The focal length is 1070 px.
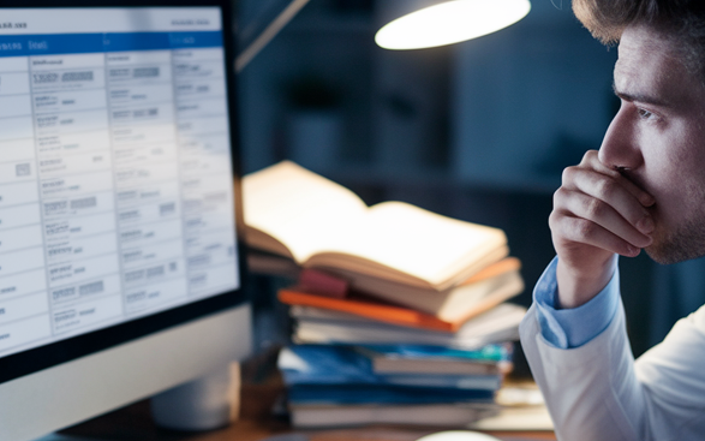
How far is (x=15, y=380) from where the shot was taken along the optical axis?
43.6 inches

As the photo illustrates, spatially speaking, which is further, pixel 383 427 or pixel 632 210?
pixel 383 427

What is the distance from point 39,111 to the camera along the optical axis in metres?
1.14

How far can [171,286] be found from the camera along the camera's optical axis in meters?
1.33

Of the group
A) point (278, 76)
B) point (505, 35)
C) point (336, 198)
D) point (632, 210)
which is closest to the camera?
point (632, 210)

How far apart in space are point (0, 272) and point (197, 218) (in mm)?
321

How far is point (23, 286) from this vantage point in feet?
3.67

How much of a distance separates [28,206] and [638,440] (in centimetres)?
75

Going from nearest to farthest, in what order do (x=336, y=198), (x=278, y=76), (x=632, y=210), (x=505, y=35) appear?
(x=632, y=210)
(x=336, y=198)
(x=505, y=35)
(x=278, y=76)

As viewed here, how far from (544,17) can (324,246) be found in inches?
72.0

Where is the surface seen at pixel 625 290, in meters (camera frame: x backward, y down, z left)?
(-2.94, 0.19, -0.75)

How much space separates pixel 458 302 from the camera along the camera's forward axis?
152cm

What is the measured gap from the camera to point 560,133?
3.25 meters

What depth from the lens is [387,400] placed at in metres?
1.47

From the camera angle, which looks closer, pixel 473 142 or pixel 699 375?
pixel 699 375

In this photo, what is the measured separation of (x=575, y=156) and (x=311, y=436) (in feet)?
6.30

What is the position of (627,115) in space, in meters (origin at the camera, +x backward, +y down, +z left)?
(-1.15, -0.11, -0.29)

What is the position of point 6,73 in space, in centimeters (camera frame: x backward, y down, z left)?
(-111, -15, 35)

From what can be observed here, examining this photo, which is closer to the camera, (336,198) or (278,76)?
(336,198)

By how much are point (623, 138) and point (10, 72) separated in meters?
0.65

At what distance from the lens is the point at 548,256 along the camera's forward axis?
3.02m

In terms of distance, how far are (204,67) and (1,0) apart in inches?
12.5

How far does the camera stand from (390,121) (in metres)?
3.51
